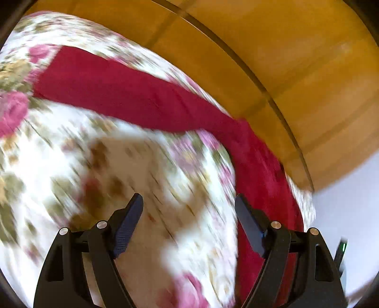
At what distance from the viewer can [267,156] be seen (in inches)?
15.58

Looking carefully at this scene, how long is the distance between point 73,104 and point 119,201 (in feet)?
0.381

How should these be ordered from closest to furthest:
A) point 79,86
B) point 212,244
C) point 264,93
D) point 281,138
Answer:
point 79,86 < point 212,244 < point 264,93 < point 281,138

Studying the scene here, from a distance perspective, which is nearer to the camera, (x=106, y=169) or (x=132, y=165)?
(x=106, y=169)

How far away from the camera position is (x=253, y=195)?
0.834 ft

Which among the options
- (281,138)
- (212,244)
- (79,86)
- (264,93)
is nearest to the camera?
(79,86)

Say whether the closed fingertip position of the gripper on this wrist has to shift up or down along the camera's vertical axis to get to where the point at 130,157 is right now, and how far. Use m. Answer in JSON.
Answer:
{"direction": "up", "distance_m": 0.035}

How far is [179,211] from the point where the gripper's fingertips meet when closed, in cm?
3.2

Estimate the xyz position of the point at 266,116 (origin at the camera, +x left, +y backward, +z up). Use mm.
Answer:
(-289, -477, 154)

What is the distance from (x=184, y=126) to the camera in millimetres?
213

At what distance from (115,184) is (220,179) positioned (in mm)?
158

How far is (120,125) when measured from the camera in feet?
0.477

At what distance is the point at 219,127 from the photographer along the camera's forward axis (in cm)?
25.9

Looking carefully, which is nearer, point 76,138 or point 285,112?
point 76,138

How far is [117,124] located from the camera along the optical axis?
0.143 m

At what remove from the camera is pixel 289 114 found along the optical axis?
1.463 feet

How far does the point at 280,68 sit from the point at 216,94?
0.789ft

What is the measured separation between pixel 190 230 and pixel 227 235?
0.066 meters

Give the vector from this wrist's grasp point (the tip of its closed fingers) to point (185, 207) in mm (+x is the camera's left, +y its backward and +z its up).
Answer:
(5, -27, -21)

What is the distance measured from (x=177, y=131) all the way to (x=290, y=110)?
485 mm

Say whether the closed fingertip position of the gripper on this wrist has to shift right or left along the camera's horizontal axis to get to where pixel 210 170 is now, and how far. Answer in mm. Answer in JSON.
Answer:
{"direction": "right", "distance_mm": 31}

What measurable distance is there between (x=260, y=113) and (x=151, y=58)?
41.0 centimetres

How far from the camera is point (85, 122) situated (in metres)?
0.116

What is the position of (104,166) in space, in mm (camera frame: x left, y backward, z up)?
(78, -115, -9)

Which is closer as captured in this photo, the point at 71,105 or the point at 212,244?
the point at 71,105

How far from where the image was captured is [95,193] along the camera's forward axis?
99 millimetres

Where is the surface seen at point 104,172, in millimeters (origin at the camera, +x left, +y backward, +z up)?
(77, -112, -14)
